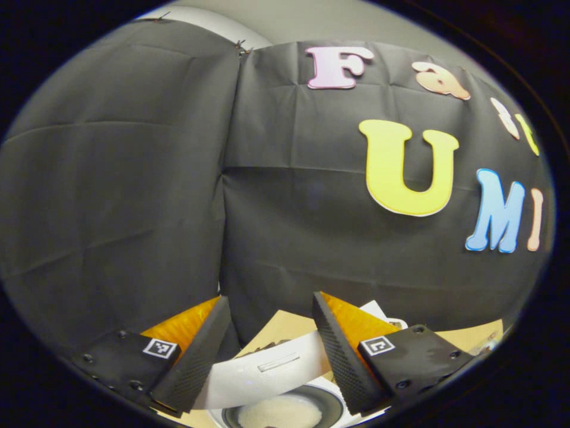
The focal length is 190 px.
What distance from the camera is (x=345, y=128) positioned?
0.588 meters

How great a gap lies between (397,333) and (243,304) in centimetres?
93.5

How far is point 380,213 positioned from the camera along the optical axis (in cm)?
58.7

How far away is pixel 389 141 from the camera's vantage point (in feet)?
1.755

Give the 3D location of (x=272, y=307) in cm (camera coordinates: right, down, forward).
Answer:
(-5.0, 49.5, 78.5)

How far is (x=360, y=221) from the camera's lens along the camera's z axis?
617 millimetres

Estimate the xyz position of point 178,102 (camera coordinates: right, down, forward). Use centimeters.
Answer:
(-38.0, -47.7, 50.5)

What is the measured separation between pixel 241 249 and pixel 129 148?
0.635 metres

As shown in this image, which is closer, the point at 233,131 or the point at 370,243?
the point at 370,243

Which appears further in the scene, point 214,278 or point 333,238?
point 214,278

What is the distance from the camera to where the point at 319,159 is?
0.638 meters

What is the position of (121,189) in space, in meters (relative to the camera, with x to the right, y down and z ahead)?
(-0.488, -0.090, 0.409)

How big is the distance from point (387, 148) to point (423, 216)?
288mm

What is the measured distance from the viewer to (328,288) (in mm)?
684

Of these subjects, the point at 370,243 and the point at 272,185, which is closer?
the point at 370,243

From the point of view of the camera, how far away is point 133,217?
0.456 metres

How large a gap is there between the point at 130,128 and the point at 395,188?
88.9cm

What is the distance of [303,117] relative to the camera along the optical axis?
0.633 meters

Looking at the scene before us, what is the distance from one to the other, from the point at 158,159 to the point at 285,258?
0.628 m

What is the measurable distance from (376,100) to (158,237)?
965mm

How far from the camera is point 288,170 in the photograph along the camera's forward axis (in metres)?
0.684
